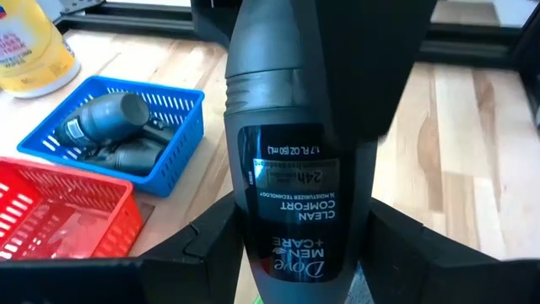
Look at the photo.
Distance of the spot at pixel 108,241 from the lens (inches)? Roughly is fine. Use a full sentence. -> The spot at pixel 108,241 is at a depth of 8 in.
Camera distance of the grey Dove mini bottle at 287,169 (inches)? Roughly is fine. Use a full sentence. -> Measured from the camera, the grey Dove mini bottle at 287,169 is 3 in away.
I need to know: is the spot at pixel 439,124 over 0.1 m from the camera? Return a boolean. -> true
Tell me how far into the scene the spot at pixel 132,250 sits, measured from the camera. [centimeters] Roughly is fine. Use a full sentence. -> In this image, the depth of the spot at pixel 132,250 is roughly 25 cm.
